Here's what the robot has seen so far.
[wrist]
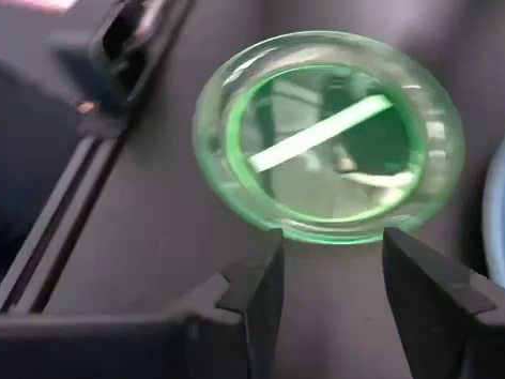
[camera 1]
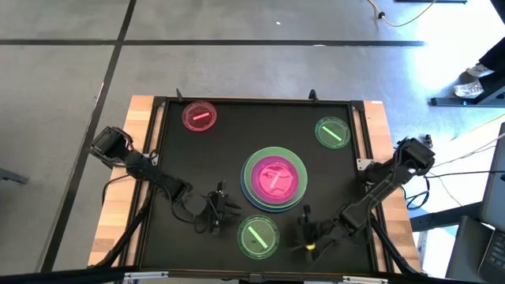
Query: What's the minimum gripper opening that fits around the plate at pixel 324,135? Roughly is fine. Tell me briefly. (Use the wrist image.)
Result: 17 centimeters or so.
